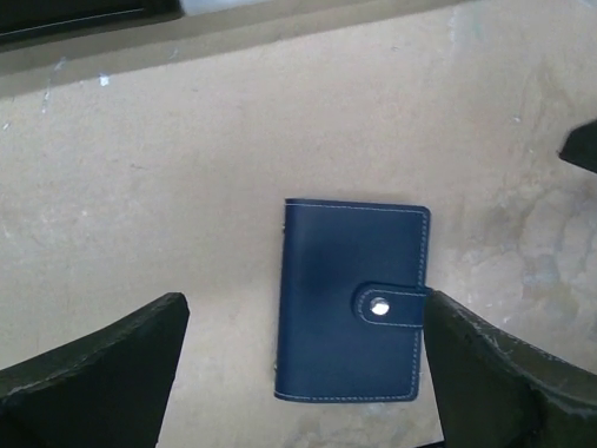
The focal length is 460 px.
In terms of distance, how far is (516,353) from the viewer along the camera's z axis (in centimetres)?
9.0

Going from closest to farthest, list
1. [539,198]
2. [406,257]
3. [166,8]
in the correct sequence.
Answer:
[166,8]
[406,257]
[539,198]

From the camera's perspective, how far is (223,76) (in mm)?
242

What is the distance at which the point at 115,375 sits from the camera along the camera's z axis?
0.099m

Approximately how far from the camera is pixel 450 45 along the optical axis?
247 millimetres

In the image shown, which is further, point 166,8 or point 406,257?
point 406,257

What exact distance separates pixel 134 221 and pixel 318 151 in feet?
0.338

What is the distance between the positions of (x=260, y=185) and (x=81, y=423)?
0.172 metres

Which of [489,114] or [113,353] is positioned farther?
[489,114]

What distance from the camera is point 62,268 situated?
0.244 meters

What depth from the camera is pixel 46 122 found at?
0.239m

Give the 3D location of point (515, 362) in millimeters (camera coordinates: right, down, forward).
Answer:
(41, 26, 84)

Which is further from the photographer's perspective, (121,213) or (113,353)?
(121,213)

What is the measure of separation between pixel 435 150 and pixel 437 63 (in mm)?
48

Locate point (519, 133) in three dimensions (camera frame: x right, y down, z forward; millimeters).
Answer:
(126, -51, 252)

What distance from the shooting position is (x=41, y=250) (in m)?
0.242

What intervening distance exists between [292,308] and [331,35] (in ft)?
0.475

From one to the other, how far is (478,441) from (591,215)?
21.9 cm

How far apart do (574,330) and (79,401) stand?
27.2 centimetres

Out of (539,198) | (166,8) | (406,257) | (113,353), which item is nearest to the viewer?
(113,353)

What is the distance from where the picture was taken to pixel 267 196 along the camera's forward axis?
0.811 feet

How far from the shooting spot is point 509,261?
257 mm

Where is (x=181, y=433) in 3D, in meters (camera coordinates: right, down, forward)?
(-0.063, 0.114, 0.253)
